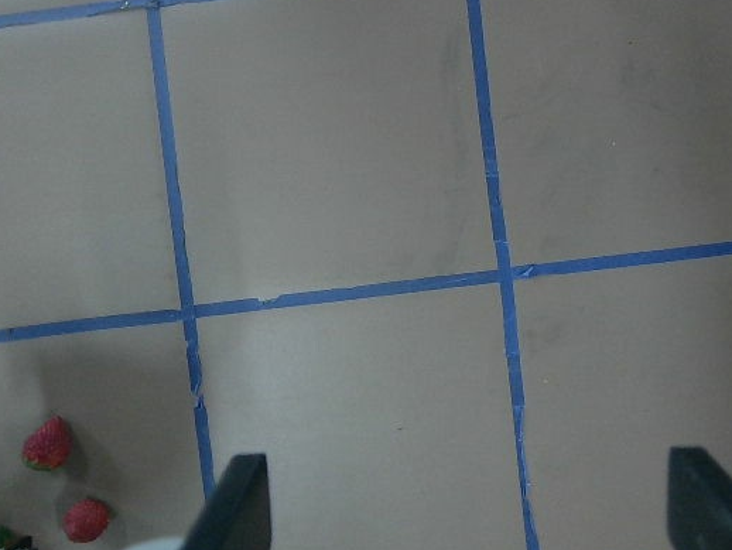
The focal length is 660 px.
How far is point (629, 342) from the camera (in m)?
0.503
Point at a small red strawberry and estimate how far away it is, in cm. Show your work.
Location: (47, 447)
Endpoints: (35, 433), (64, 462)
Size in pixels = √((64 - 35)² + (462 - 433)²) = 41 px
Real size ≈ 3.0 cm
Depth = focal length · real size / size in pixels = 660 · 3.0 / 41 = 48.3 cm
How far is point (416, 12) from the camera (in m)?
0.495
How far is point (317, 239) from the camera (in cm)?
49.9
